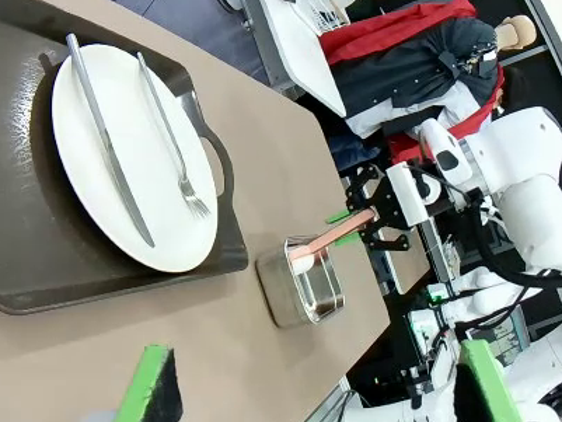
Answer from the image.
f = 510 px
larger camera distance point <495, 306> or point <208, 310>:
point <495, 306>
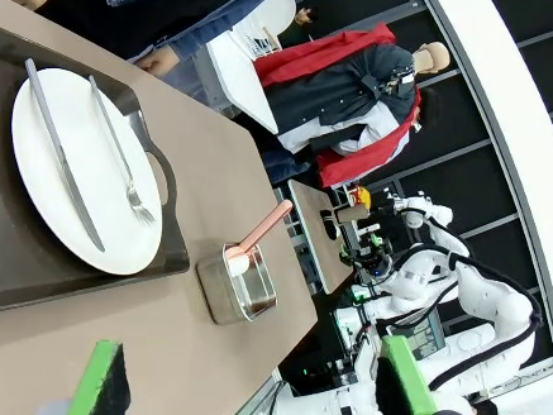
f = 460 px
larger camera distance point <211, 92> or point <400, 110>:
point <400, 110>
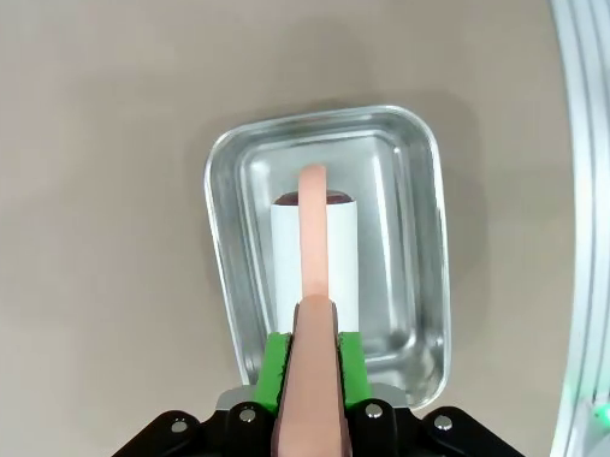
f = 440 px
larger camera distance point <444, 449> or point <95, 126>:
point <95, 126>
